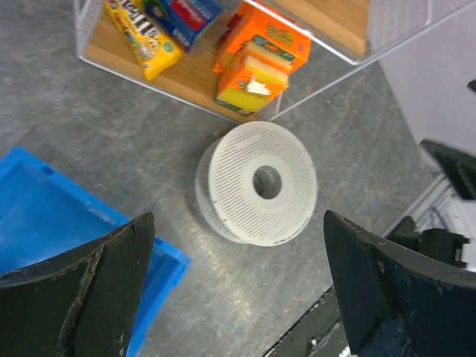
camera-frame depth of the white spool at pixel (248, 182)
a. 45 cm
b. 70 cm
a
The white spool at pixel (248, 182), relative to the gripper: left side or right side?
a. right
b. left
a
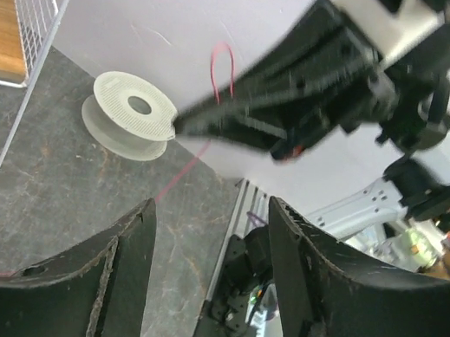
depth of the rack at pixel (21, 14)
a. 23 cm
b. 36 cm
b
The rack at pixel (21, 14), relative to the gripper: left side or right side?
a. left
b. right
a
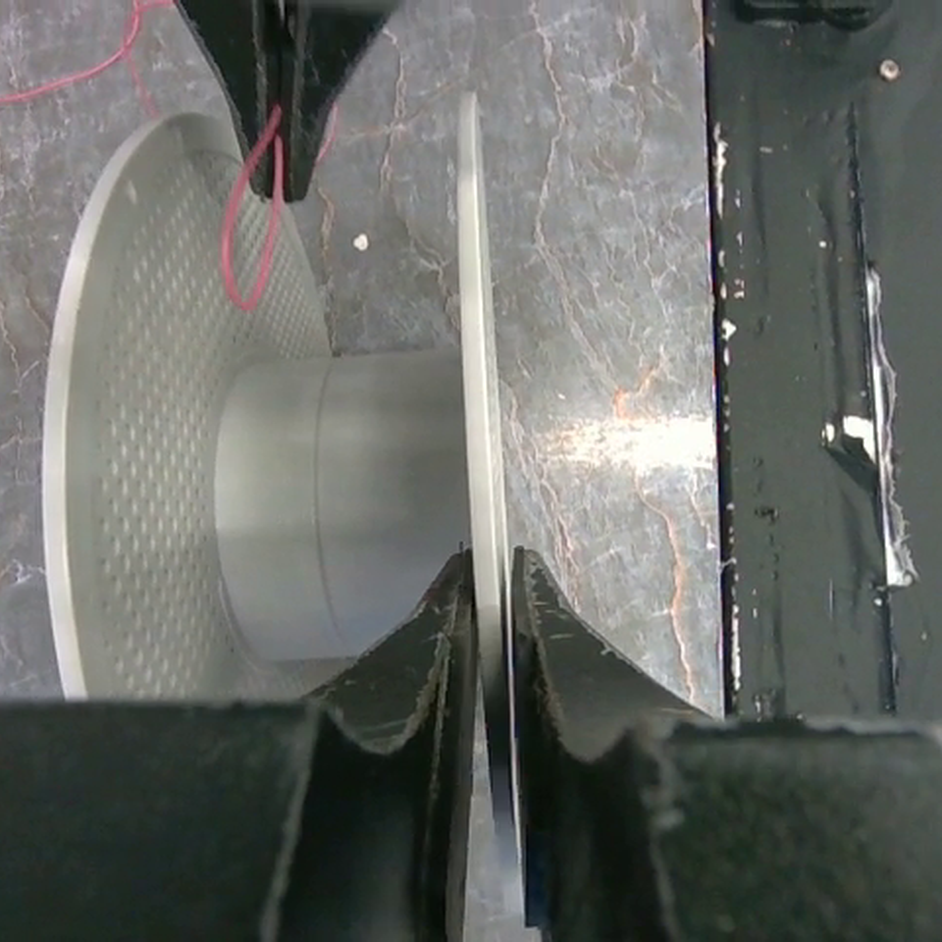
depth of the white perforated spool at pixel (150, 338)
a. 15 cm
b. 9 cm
a
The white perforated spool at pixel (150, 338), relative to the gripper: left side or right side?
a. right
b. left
b
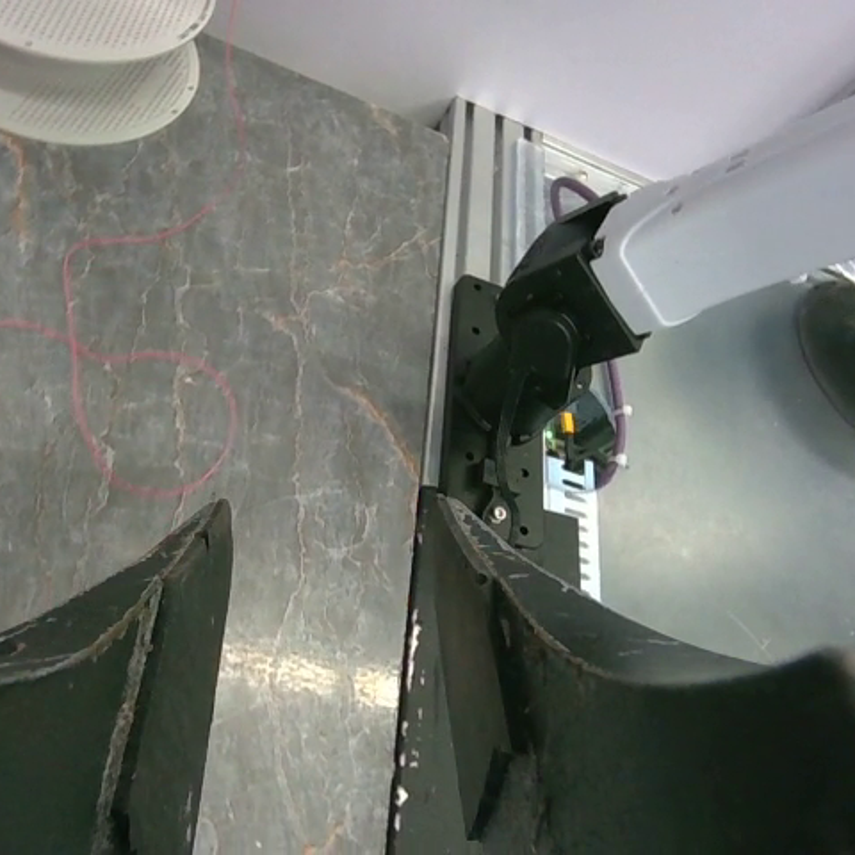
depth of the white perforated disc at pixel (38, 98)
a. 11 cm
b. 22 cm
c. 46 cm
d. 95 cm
c
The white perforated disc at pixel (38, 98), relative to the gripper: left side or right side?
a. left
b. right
a
